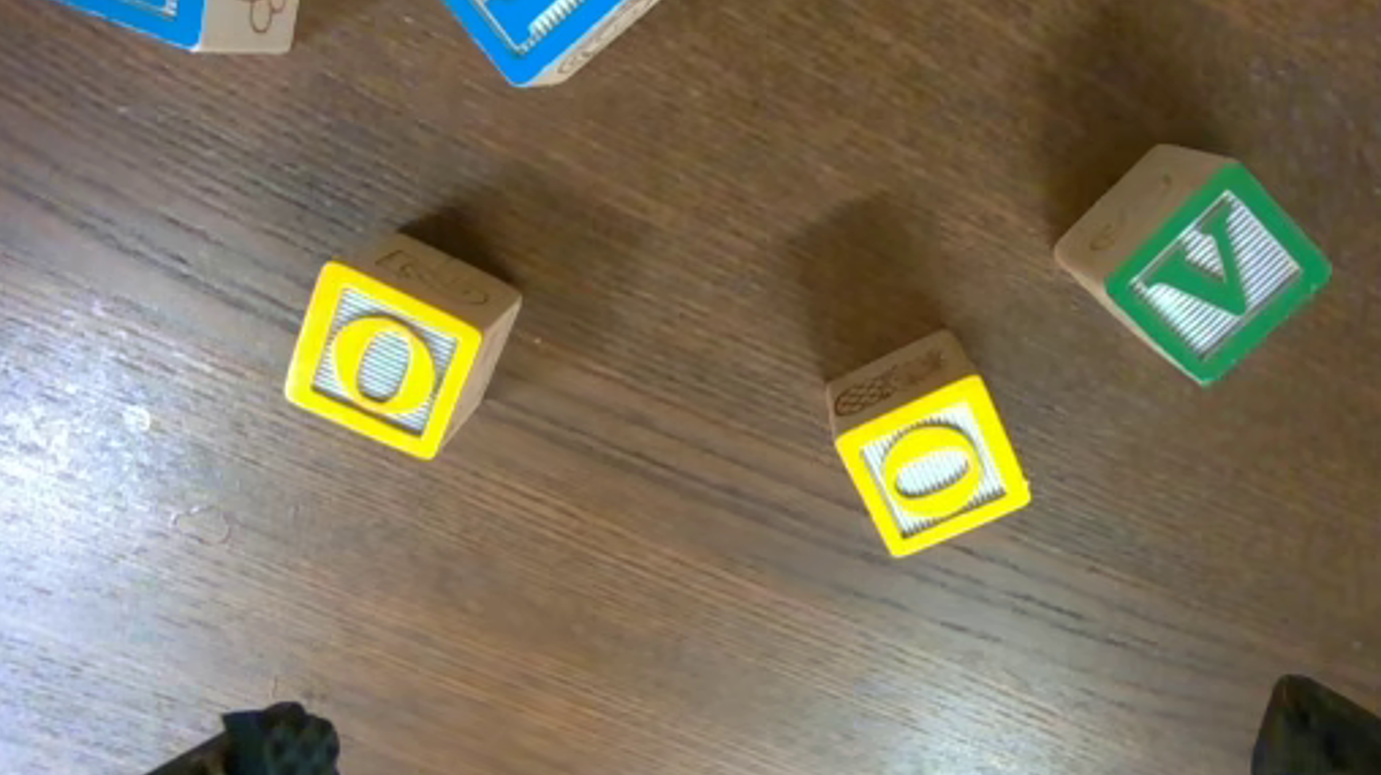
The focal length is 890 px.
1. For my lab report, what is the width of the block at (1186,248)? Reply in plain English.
About 41 millimeters, judging by the image.
